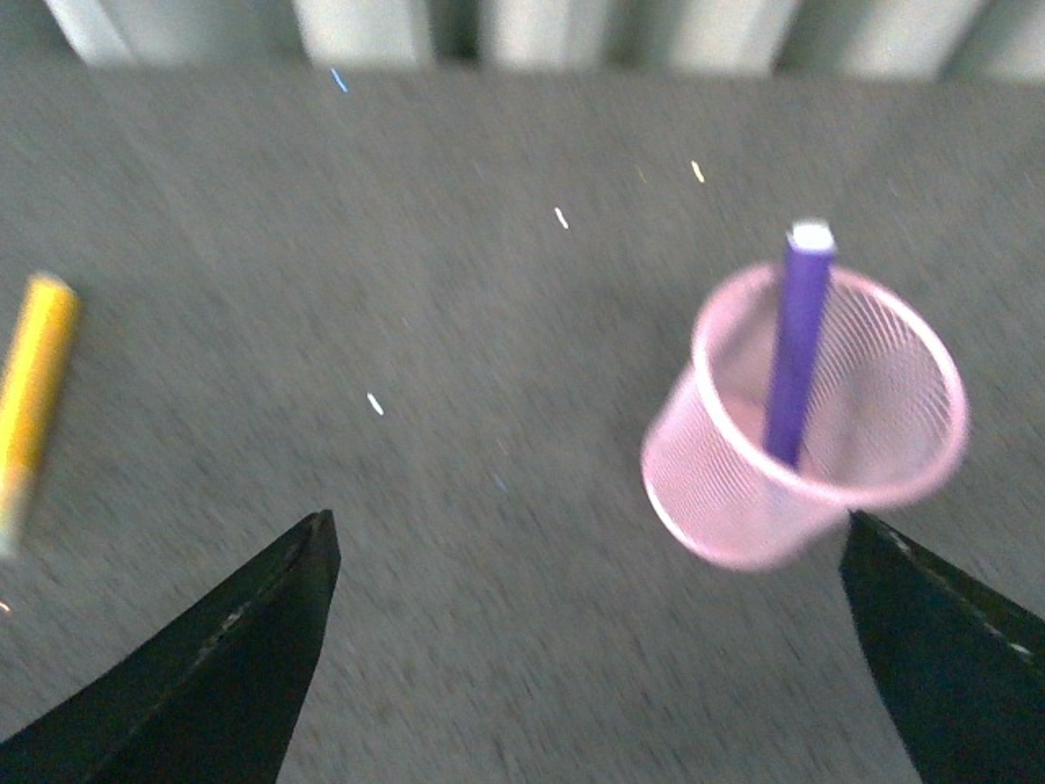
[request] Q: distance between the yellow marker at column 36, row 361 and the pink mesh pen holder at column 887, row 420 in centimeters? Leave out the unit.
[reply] 35.3
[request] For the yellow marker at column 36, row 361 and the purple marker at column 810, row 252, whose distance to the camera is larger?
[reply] yellow marker
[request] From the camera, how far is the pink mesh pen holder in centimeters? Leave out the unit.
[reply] 22.7
